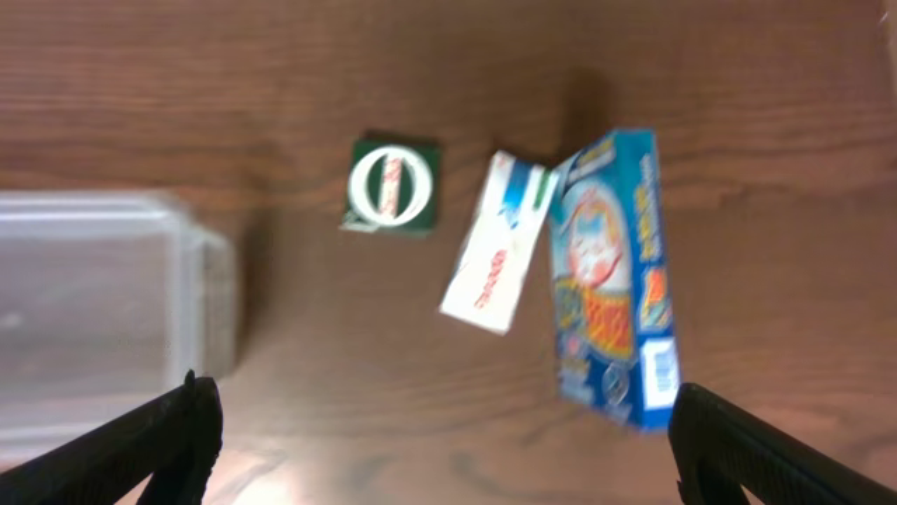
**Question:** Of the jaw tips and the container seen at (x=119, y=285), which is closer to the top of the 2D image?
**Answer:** the container seen at (x=119, y=285)

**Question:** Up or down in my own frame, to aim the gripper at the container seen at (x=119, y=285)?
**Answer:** down

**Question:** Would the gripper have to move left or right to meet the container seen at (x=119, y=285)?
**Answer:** left

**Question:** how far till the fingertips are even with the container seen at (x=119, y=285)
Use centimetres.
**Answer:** 21.0

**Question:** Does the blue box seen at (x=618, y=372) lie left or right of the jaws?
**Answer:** right

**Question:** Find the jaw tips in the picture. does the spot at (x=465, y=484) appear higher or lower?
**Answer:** lower

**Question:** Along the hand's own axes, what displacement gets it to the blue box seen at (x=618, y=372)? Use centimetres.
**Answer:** right: 10.1; down: 10.4; forward: 14.1

